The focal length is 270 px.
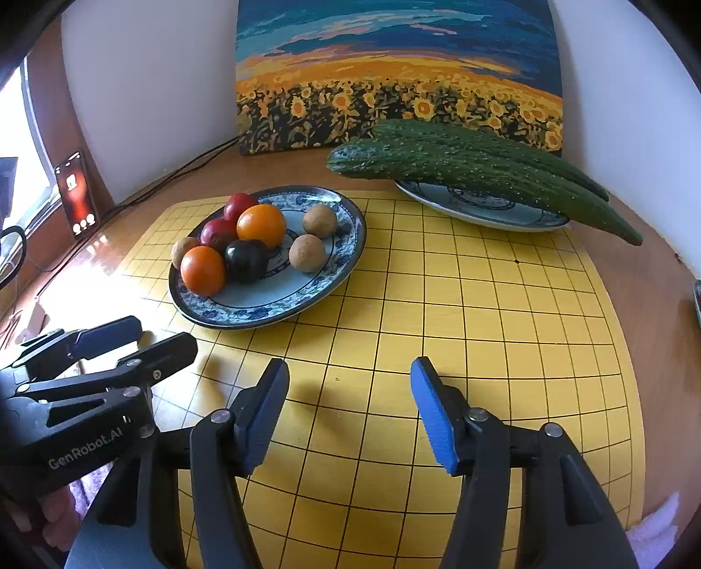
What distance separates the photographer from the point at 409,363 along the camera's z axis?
0.129 meters

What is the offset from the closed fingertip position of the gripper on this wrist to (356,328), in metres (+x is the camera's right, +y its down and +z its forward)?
(0.001, -0.017, 0.016)

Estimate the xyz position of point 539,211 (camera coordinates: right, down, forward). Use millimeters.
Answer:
(171, -74, 194)

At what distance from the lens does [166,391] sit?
0.124m

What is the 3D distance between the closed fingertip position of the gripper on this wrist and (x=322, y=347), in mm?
21

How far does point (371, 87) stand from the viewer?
11.14 inches

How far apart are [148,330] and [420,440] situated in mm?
190

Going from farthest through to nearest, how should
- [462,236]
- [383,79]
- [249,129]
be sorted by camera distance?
[249,129] → [383,79] → [462,236]

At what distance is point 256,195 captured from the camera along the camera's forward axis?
22.4 centimetres

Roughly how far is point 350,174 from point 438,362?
154 mm

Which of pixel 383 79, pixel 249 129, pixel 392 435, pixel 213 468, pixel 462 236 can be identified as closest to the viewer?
pixel 213 468

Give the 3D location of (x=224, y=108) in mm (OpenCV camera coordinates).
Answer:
(-231, -334, 362)

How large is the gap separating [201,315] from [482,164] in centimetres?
21.1

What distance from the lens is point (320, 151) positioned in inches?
13.05

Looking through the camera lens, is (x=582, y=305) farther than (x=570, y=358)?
Yes

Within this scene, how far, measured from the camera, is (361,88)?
286 mm

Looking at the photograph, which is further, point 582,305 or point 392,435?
point 582,305

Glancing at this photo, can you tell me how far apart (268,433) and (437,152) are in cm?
19.6

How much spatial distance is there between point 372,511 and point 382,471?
0.76 inches

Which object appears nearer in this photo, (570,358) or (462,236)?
(570,358)

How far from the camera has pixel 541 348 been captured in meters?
0.124

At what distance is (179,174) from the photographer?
0.366 meters

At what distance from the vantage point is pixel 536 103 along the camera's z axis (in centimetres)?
23.9

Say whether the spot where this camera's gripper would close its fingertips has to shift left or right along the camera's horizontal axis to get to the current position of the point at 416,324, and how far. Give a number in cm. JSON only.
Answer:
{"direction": "right", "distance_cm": 3.4}

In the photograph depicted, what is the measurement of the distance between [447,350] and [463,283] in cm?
4.9

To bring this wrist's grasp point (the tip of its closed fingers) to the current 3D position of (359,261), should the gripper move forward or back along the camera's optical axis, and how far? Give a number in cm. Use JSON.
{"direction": "forward", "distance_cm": 4.9}

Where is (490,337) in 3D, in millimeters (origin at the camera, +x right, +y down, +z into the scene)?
(76, 25, 133)
